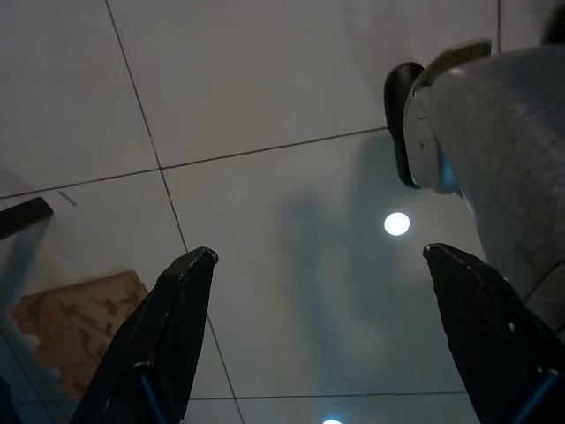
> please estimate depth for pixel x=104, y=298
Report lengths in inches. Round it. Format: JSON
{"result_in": 30}
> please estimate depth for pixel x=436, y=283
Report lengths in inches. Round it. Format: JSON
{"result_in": 4}
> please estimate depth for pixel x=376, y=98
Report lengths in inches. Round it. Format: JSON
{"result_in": 22}
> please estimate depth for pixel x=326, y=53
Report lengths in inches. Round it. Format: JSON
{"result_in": 22}
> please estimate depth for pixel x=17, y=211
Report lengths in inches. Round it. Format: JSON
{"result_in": 24}
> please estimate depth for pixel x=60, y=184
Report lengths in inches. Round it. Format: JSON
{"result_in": 27}
